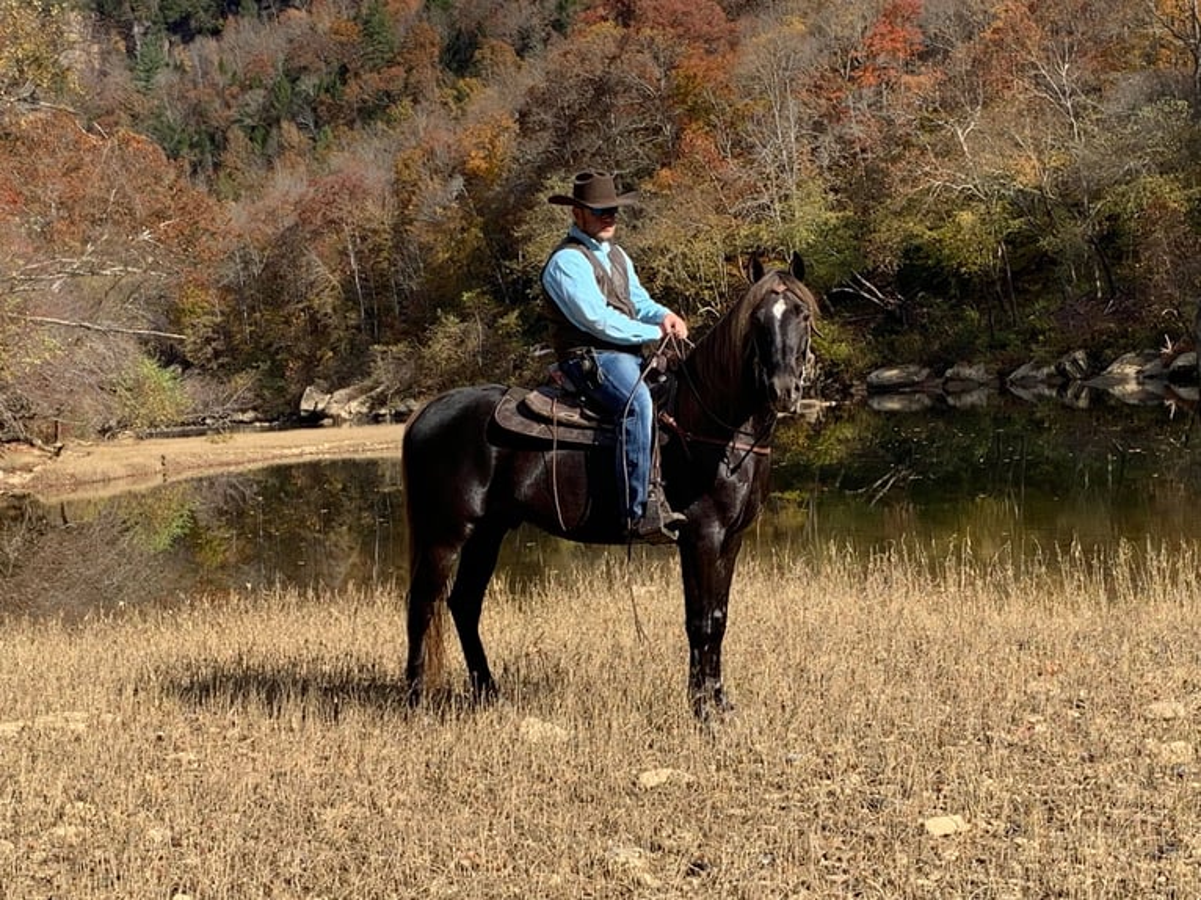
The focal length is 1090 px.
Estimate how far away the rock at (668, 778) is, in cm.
607.0
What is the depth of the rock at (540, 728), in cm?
690.2
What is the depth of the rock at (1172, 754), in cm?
598.8
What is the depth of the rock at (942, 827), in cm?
518.8
